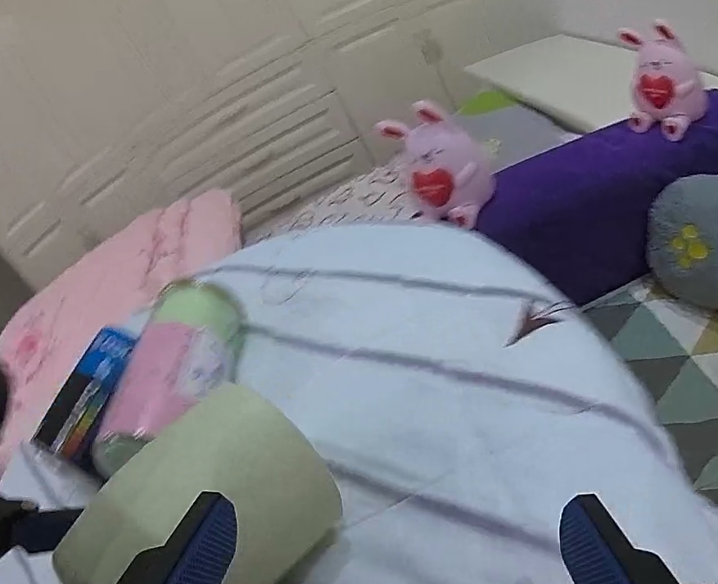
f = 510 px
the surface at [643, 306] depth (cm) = 61.1
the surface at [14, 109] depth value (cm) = 157.4
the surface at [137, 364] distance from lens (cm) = 27.2
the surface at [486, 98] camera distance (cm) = 127.9
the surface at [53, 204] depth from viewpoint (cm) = 181.4
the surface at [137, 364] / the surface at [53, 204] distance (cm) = 196.8
